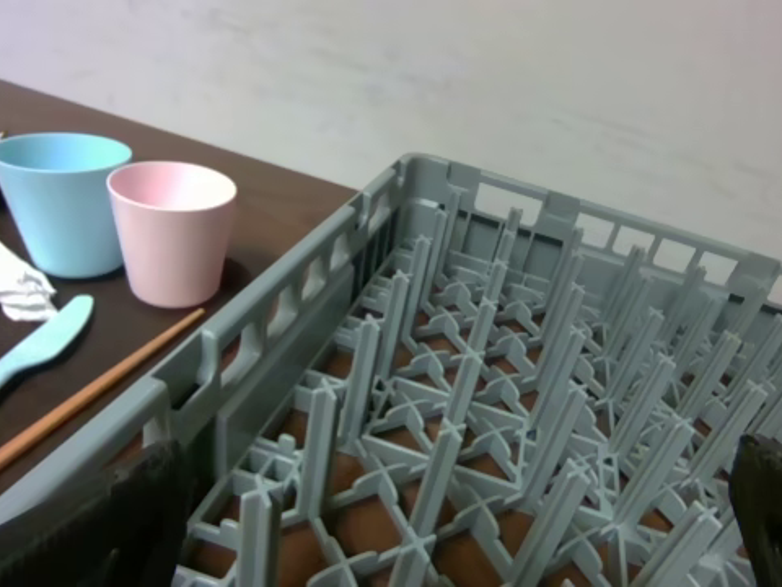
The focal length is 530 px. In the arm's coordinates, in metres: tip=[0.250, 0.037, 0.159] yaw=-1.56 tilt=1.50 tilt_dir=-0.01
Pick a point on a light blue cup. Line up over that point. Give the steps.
Light blue cup: at (52, 211)
Where the gripper would land: below the picture
Gap right in the picture ≈ -0.245 m
Gap up in the picture ≈ 0.246 m
Picture right, in the arm's axes = (cos(yaw), sin(yaw)) = (cos(-1.56), sin(-1.56)) = (0.011, -1.000)
Picture up, in the arm's axes = (-sin(yaw), cos(yaw)) = (1.000, 0.011)
Move = gap right * picture right + gap up * picture up = -0.245 * (0.011, -1.000) + 0.246 * (1.000, 0.011) = (0.243, 0.248) m
New position = tip + move = (0.250, 0.037) + (0.243, 0.248) = (0.493, 0.285) m
Length of the move = sqrt(0.243^2 + 0.248^2) = 0.347 m
Already lined up (within 0.02 m)? 0.347 >= 0.02, so no
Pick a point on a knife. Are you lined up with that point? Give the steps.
Knife: at (46, 343)
Where the gripper would land: below the picture
Gap right in the picture ≈ -0.218 m
Gap up in the picture ≈ 0.185 m
Picture right, in the arm's axes = (cos(yaw), sin(yaw)) = (cos(-1.56), sin(-1.56)) = (0.011, -1.000)
Picture up, in the arm's axes = (-sin(yaw), cos(yaw)) = (1.000, 0.011)
Move = gap right * picture right + gap up * picture up = -0.218 * (0.011, -1.000) + 0.185 * (1.000, 0.011) = (0.183, 0.220) m
New position = tip + move = (0.250, 0.037) + (0.183, 0.220) = (0.433, 0.257) m
Length of the move = sqrt(0.183^2 + 0.220^2) = 0.286 m
Lined up (within 0.02 m)? 0.286 >= 0.02, so no
